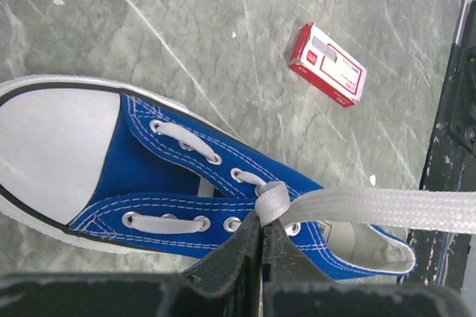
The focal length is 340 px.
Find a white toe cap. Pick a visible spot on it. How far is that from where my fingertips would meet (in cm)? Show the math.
Where the fingertips would meet: at (264, 220), depth ≈ 14.9 cm
White toe cap: at (48, 132), depth ≈ 14.5 cm
Ahead = object depth - fingertip depth = 14.5 - 14.9 = -0.4 cm
Right of the fingertips ≈ -9.5 cm
Down from the fingertips ≈ -3.9 cm
Total distance = √(ahead² + right² + down²) = √((-0.4)² + (-9.5)² + (-3.9)²) = 10.3 cm
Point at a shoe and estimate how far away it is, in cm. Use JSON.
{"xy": [91, 157], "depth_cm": 15.3}
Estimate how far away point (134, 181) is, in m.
0.164
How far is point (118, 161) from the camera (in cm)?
16.0
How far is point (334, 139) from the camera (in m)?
0.298
